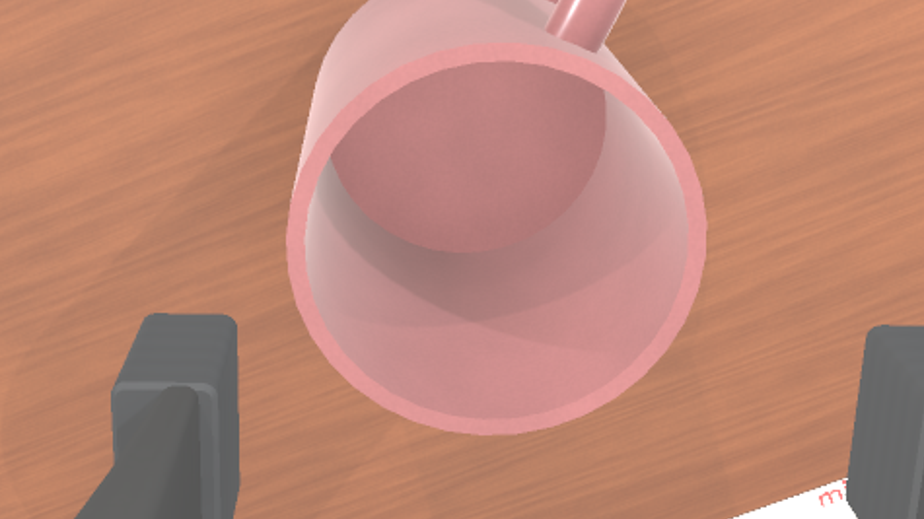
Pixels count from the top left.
the mug distance to camera	26.5 cm
forward reach from fingertips to pixel column 489, row 395	7.7 cm
pixel column 639, row 242 offset from gripper (L/R)	right: 3.0 cm
pixel column 639, row 242 depth estimate	22.1 cm
